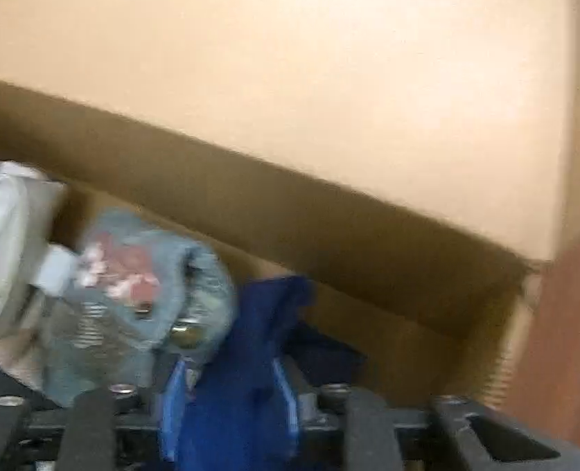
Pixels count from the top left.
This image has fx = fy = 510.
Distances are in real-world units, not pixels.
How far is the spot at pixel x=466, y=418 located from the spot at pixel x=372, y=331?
0.183 m or so.
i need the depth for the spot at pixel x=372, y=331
That's 0.267 m.
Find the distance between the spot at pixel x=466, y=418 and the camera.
The depth is 0.085 m.
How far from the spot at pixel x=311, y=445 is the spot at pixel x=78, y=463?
Around 0.048 m, point to point.
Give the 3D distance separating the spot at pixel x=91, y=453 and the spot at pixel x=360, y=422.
I get 0.045 m.
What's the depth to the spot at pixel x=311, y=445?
Estimated at 0.097 m.
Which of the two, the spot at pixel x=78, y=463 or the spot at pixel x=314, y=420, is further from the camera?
That's the spot at pixel x=314, y=420.
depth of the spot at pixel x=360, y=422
Somewhere near 0.085 m.
